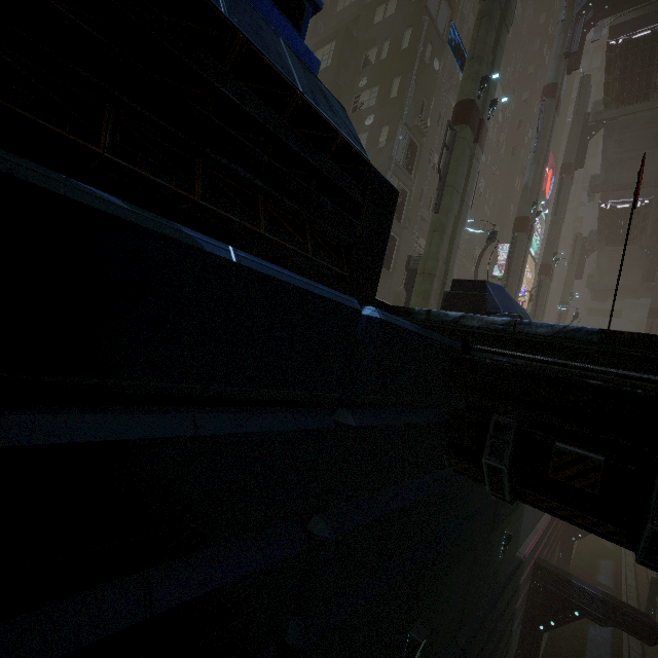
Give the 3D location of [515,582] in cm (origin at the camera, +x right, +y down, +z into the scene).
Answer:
(593, 806, 1046)

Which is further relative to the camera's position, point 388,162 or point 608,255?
point 608,255

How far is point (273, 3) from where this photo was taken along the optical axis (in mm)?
3076

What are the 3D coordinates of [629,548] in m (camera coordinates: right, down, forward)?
(3.09, 2.26, 3.38)

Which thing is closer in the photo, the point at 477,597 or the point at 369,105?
the point at 477,597

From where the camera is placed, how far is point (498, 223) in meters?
34.5

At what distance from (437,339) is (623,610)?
49.7ft

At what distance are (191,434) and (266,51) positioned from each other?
8.60ft

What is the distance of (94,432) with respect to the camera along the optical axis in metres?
1.42

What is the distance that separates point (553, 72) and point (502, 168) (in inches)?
568

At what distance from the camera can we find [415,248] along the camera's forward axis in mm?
26672

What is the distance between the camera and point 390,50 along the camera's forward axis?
64.8 feet

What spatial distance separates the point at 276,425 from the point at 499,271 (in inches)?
1502

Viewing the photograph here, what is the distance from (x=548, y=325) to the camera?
9.03 feet

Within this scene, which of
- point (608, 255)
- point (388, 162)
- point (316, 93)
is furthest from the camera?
point (608, 255)

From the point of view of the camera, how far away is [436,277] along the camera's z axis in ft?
42.4

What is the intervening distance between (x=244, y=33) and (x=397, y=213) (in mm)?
19112

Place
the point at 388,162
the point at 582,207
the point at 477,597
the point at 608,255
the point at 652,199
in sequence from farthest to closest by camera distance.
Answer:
the point at 582,207 > the point at 608,255 > the point at 652,199 > the point at 388,162 > the point at 477,597

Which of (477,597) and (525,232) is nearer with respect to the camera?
(477,597)

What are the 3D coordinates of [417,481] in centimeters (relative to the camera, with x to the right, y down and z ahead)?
(116, 199, 430)

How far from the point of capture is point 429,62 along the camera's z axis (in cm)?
1984

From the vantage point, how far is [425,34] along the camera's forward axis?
754 inches

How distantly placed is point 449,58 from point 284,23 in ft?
92.1
